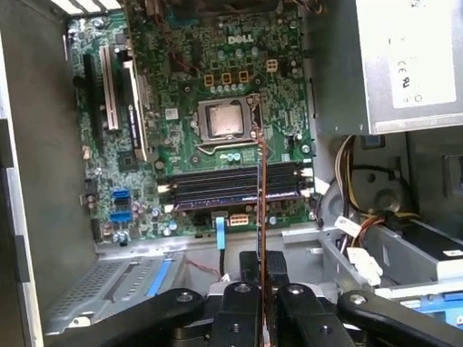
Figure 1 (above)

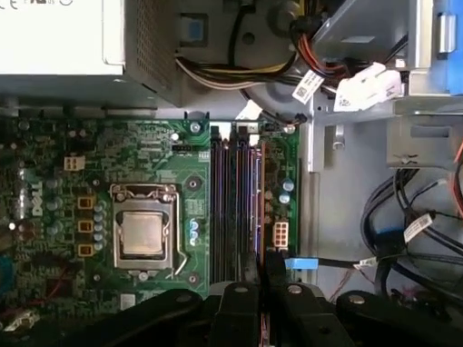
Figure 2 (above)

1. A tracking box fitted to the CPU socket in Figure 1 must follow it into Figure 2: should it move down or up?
down
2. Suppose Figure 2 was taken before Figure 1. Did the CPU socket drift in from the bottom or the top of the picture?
the bottom
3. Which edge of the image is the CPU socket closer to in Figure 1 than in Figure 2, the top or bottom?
top
